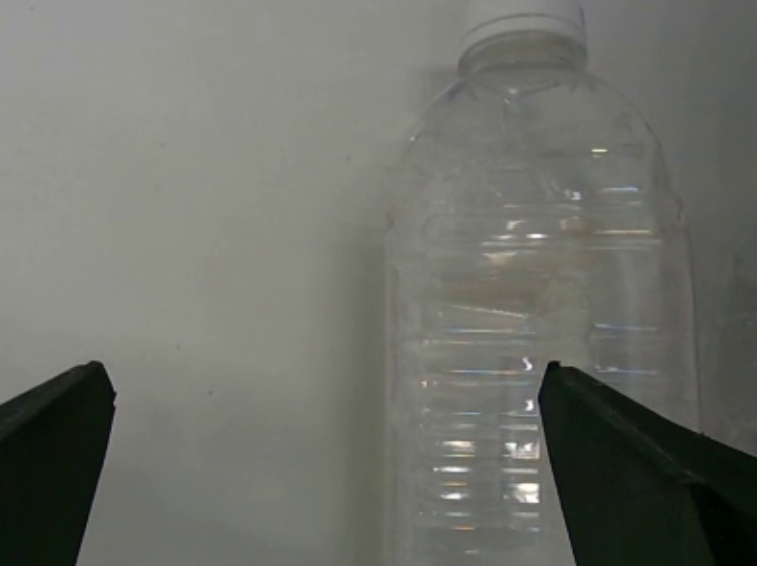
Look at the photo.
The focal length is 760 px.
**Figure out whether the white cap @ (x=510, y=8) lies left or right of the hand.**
right

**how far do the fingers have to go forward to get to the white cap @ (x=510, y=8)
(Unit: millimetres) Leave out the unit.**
124

